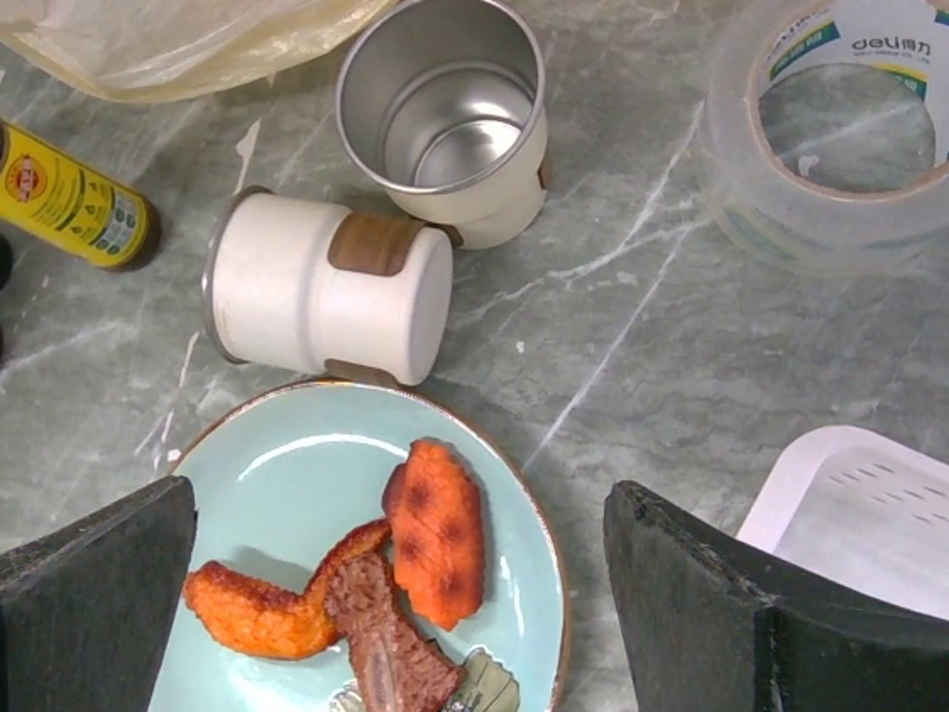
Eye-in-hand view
distance gripper fingertips→the blue plate at pixel column 273, row 482? [m] Return JSON.
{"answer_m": 0.199}

